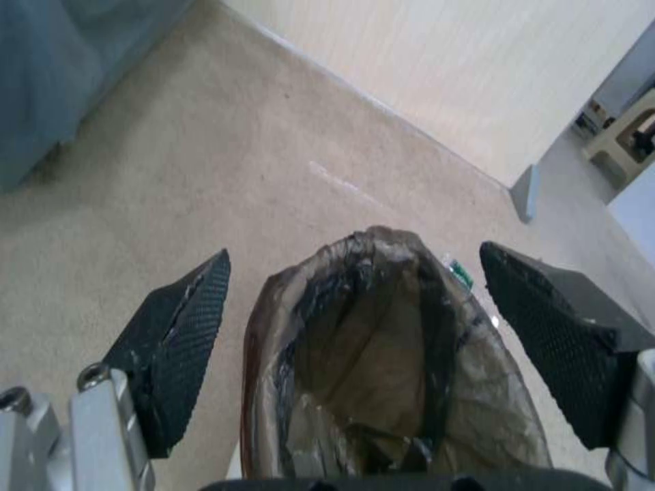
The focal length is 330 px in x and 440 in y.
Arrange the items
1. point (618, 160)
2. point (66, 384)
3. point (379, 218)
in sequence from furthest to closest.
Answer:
point (618, 160) → point (379, 218) → point (66, 384)

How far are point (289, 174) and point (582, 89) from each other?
3.254 ft

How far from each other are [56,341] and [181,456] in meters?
0.178

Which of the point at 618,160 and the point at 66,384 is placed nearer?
the point at 66,384

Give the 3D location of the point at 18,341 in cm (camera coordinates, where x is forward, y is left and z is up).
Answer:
(37.3, 34.6, -7.7)

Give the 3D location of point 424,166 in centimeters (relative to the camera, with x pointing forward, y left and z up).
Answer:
(105.8, -31.1, 19.9)

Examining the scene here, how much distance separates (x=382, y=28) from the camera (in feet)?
3.366

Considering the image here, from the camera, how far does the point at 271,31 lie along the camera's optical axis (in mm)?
1055

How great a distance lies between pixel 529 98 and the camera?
3.580ft

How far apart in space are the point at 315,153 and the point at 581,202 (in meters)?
1.518

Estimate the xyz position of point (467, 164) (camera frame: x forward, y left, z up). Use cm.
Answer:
(123.3, -52.6, 23.7)

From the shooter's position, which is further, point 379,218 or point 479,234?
point 479,234

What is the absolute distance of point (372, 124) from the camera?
1.042m

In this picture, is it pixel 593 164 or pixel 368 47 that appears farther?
pixel 593 164

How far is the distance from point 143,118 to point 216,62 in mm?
264

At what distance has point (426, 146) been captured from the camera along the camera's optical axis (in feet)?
3.767

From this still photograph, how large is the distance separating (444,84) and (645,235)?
128.7cm

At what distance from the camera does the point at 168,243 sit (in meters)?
0.518

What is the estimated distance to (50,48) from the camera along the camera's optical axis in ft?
1.103

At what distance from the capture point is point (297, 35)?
106.4 cm

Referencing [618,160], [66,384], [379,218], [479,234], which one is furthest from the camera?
[618,160]

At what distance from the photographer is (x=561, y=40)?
0.982m

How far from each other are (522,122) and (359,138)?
2.014ft
